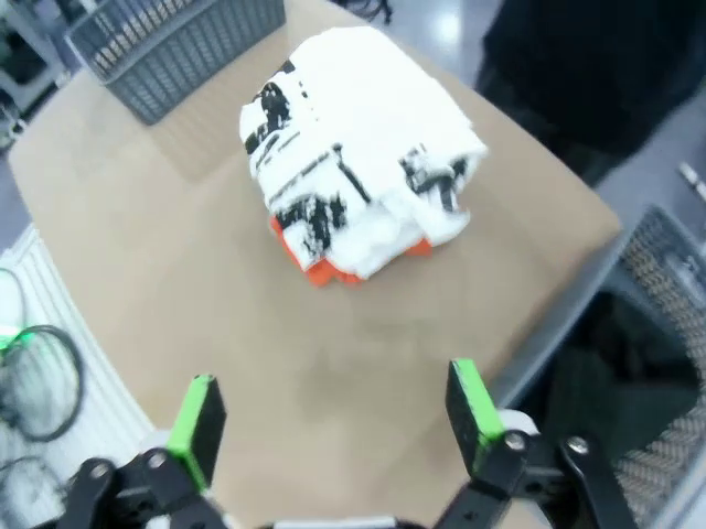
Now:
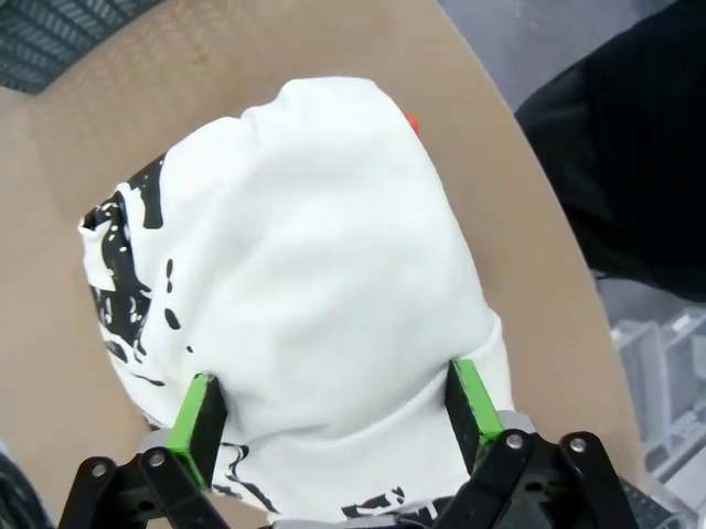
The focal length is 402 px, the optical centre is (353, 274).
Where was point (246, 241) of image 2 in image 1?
[334, 61]
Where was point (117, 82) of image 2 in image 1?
[215, 105]
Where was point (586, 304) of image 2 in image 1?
[528, 147]
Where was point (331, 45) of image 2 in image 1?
hidden
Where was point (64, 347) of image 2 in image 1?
[194, 264]
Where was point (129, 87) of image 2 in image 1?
[224, 106]
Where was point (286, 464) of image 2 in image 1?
[368, 140]
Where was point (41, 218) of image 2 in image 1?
[171, 188]
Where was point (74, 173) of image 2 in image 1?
[195, 156]
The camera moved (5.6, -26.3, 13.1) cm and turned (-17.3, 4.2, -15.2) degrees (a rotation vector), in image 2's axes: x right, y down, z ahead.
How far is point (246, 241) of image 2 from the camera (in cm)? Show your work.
Match in image 1: (334, 61)
Lens distortion: too large to triangulate
Depth by eye ~ 11.7 cm
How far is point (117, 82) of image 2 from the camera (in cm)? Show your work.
Match in image 1: (215, 105)
Lens distortion: too large to triangulate
Depth by eye ~ 26.6 cm
